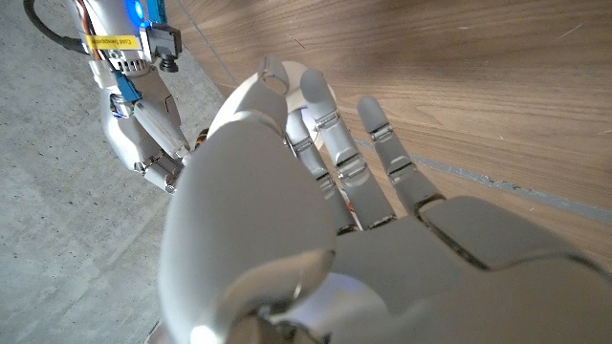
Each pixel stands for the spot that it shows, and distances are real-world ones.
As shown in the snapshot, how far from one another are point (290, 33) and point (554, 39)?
0.297 metres

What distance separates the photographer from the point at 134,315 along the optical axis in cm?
91.7

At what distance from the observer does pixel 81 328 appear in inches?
31.62

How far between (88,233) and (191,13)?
740 mm

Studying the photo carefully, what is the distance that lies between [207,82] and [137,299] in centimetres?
88.2

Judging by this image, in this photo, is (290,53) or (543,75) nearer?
(543,75)

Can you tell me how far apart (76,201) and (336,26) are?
0.897 metres

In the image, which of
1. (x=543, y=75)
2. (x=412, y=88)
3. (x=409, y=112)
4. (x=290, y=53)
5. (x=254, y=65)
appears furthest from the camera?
(x=254, y=65)

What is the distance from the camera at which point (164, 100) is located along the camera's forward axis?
0.288 meters

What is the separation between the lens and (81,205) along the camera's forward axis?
690 millimetres

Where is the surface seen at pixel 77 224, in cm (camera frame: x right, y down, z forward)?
(-73.4, 14.0, 70.0)

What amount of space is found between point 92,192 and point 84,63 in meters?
0.362

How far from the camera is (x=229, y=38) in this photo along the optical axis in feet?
1.582

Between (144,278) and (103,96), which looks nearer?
(103,96)

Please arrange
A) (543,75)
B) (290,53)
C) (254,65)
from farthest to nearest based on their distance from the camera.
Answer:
(254,65) → (290,53) → (543,75)

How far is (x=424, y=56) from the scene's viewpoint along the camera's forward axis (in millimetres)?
226

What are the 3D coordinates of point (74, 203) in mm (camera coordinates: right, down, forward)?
(-722, 74, 676)

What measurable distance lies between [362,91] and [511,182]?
0.714 feet

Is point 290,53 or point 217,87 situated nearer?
point 290,53

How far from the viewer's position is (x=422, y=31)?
0.689 ft

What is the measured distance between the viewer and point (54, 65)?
56.1cm

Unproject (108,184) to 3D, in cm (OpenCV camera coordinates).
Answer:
(-65.1, 2.3, 71.9)

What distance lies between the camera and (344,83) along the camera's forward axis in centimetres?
33.7
